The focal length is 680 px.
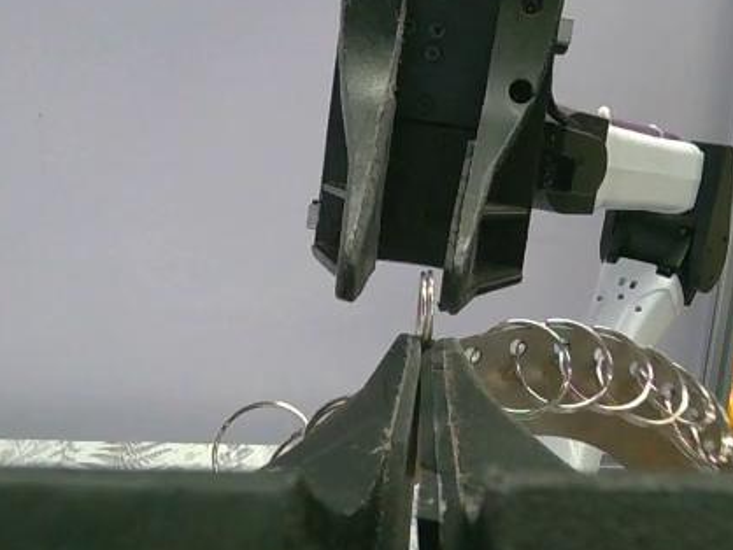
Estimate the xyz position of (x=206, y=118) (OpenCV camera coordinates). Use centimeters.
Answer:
(-17.3, -17.2, 76.4)

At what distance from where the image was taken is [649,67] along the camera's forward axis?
686 mm

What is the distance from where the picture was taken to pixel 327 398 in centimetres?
86.0

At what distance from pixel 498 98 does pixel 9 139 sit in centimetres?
74.0

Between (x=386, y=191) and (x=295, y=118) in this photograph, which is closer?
(x=386, y=191)

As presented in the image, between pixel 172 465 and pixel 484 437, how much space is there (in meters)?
0.766

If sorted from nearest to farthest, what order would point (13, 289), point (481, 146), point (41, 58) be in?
1. point (481, 146)
2. point (41, 58)
3. point (13, 289)

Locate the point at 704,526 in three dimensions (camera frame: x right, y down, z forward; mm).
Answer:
(16, 12, 31)

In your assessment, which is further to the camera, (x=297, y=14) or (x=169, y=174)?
(x=169, y=174)

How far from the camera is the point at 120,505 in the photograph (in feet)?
0.111

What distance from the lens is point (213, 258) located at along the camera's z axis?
32.10 inches

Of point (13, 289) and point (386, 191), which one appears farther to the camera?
point (13, 289)

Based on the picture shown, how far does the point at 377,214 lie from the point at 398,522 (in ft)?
0.457

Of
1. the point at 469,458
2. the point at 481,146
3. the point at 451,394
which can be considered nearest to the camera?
the point at 469,458

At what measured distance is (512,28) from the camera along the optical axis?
214mm

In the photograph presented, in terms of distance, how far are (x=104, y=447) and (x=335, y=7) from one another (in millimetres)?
566

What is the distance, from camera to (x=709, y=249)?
0.520 metres

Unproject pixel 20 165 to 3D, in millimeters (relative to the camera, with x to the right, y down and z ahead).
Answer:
(-388, -124, 805)

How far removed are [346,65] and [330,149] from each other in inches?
1.36

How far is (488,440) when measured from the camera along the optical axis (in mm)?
87

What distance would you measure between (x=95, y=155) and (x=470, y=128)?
65.7 cm

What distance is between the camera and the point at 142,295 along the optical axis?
2.753 feet

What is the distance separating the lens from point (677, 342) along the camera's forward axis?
77.9 cm
